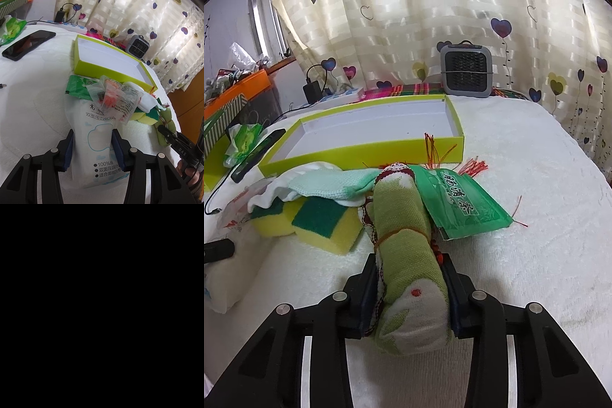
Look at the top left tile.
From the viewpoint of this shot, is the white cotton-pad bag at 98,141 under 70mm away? nope
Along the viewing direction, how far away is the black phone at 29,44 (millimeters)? About 156mm.
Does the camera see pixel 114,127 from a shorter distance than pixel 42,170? nope
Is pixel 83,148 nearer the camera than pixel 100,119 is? yep
